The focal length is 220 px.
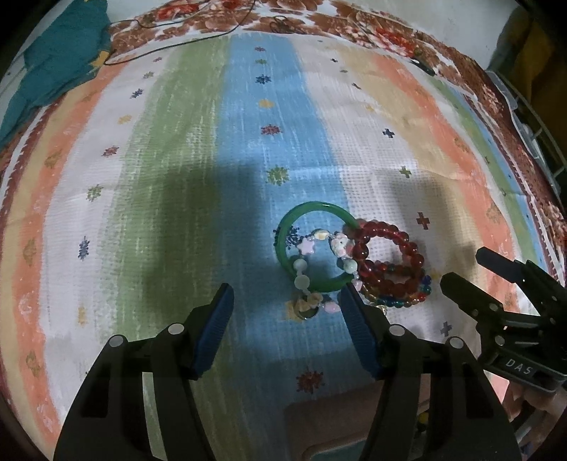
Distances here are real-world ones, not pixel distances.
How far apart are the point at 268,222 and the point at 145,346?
0.129 m

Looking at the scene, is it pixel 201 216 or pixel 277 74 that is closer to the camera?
pixel 201 216

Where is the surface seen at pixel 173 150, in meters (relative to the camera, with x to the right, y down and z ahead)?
(-0.113, -0.083, 0.184)

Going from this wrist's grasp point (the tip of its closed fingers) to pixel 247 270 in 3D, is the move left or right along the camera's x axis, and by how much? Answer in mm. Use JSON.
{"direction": "left", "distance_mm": 29}

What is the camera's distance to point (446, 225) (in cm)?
19.8

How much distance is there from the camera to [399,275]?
6.71 inches

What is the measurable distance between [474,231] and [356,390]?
238mm

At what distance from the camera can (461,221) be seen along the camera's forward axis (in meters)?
0.205

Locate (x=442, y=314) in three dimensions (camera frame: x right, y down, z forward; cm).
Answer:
(15.1, 7.8, 16.2)

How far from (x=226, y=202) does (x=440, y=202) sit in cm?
23.1

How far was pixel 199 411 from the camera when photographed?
0.107 metres

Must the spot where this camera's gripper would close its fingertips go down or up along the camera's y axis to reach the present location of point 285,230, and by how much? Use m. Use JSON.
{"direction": "up", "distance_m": 0.037}

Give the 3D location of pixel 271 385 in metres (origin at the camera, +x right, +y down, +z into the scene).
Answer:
(-0.012, 0.108, 0.129)

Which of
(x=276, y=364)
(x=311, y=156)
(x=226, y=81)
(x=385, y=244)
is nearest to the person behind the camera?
(x=276, y=364)

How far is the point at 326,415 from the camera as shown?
0.406 feet

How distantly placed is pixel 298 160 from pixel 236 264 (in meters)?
0.111

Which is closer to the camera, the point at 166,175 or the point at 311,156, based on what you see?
the point at 166,175

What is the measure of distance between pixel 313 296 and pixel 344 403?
94 mm

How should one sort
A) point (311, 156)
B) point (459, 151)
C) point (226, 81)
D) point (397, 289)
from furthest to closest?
point (459, 151) > point (226, 81) > point (311, 156) > point (397, 289)

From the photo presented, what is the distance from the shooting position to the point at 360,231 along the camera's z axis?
0.176m

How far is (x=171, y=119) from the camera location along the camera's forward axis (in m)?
0.198

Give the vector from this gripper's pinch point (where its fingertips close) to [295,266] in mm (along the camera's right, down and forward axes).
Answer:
(6, -10, 31)

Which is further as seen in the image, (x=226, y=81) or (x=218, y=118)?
(x=226, y=81)

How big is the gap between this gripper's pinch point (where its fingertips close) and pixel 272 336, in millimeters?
41

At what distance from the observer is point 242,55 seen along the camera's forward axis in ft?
0.879

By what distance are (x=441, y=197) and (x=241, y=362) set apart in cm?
26.5

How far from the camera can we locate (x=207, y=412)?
0.355ft
